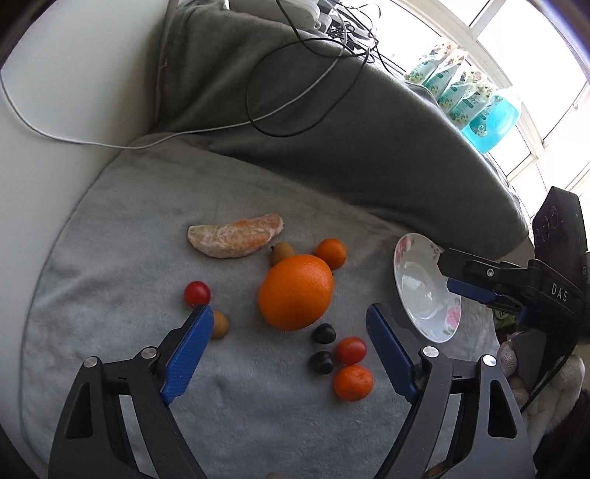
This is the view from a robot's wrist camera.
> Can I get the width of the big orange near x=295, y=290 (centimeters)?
Just about 6.0 cm.
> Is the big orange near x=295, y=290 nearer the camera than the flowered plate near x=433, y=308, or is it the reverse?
The big orange is the nearer one.
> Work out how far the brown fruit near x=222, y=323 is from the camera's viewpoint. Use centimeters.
I'd estimate 18.2 cm.
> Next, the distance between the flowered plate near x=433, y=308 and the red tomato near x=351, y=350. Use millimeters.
approx 200 mm
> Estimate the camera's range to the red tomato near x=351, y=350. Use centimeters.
It's roughly 20.6 cm from the lens.
